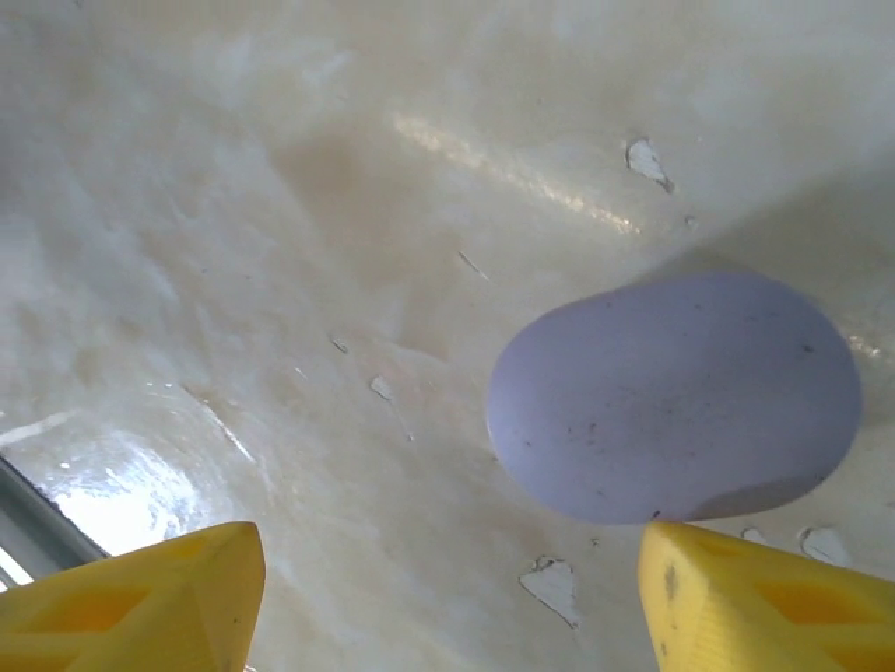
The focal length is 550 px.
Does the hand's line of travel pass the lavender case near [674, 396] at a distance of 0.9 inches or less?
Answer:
No.
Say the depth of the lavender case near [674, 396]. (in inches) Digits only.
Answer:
3.4
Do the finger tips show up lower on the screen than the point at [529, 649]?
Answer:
No.
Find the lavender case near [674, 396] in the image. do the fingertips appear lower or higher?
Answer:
Lower.
